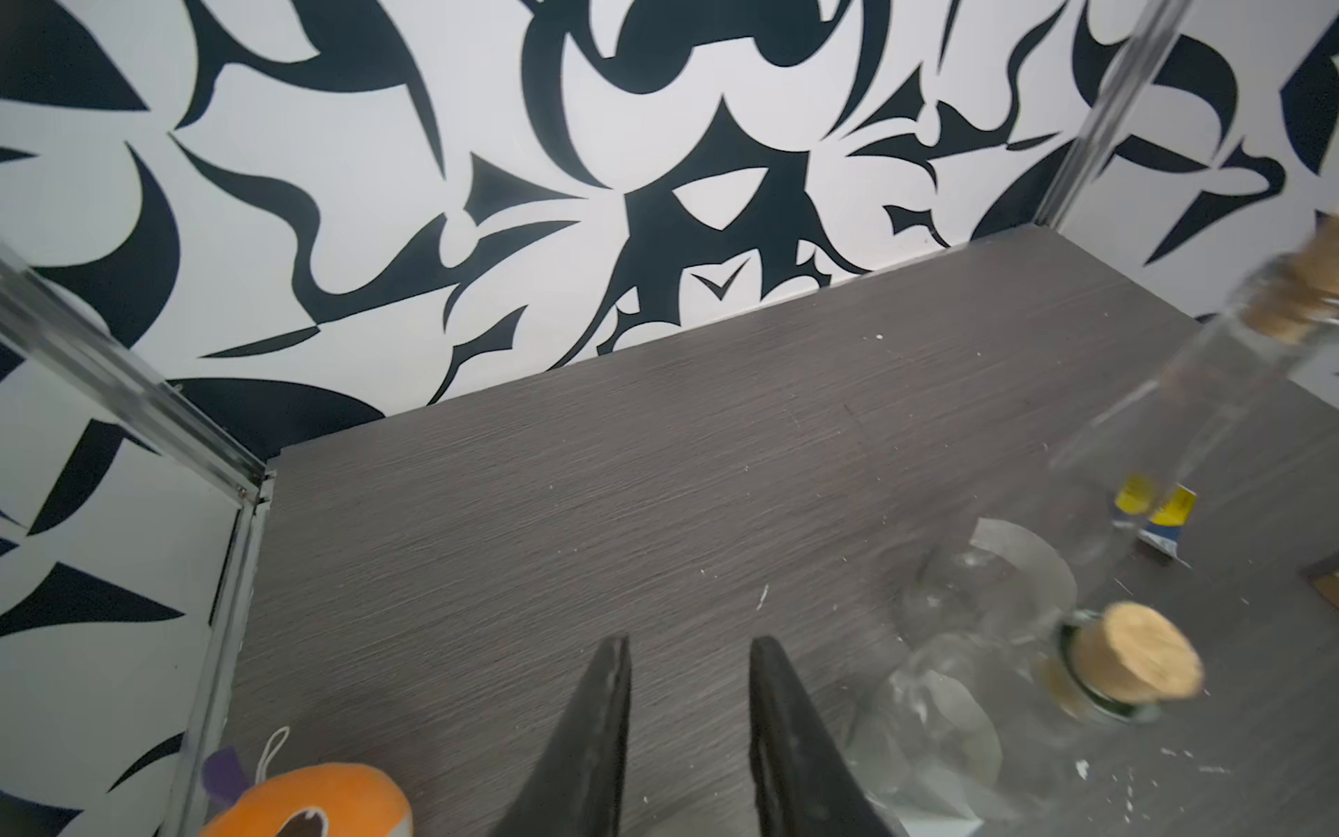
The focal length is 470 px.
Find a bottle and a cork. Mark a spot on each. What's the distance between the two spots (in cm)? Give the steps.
Bottle: at (1174, 420), depth ≈ 18.8 cm
Cork: at (1132, 658), depth ≈ 12.8 cm
Gap across the image ≈ 9.5 cm
Depth gap = 18.8 - 12.8 = 6.0 cm
Total distance = sqrt(gap across the image^2 + depth gap^2) = sqrt(9.5^2 + 6.0^2) = 11.2 cm
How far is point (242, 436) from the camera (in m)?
0.522
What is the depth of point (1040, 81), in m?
0.610
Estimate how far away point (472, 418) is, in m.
0.549
